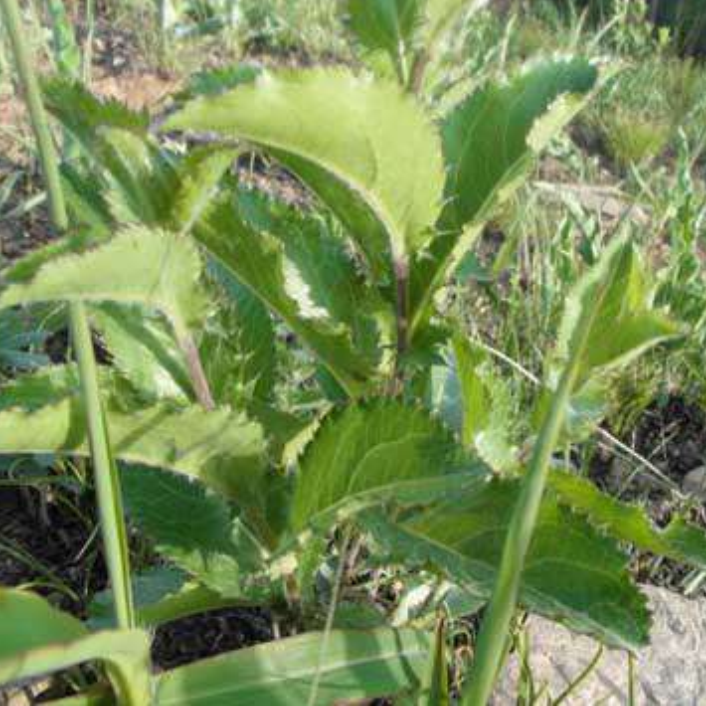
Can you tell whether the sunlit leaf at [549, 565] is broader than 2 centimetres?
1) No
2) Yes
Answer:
2
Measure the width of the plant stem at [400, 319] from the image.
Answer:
0.4 centimetres
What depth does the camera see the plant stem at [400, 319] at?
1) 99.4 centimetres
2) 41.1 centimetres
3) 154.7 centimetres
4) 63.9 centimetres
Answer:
2
